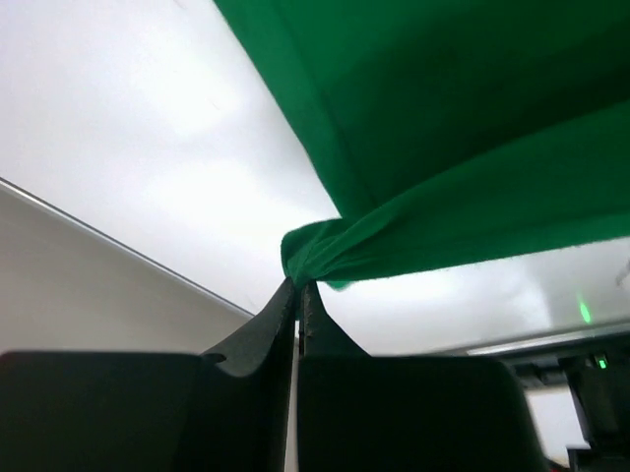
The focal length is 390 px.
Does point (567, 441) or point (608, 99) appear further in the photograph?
point (567, 441)

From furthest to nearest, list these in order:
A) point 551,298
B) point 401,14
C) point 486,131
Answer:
point 551,298, point 486,131, point 401,14

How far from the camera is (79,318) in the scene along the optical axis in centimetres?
29.6

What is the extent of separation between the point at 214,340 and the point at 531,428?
0.37 metres

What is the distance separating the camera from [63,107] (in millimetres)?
184

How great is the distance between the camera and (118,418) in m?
0.03

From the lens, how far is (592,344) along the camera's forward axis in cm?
31.0

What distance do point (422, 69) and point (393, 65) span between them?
11mm

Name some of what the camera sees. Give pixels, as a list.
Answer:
- green t-shirt [325, 251]

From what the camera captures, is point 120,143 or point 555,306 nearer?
point 120,143

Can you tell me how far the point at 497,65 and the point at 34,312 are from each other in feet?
1.06

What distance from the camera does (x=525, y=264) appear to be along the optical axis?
0.786 ft

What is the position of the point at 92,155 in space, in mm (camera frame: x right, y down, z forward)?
(-121, -46, 208)

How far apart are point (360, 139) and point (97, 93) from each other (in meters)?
0.12

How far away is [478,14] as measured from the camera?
0.13 metres

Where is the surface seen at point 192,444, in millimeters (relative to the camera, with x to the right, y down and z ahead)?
(-11, 18, 34)

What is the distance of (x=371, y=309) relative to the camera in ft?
1.03

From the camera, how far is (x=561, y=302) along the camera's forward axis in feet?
0.89
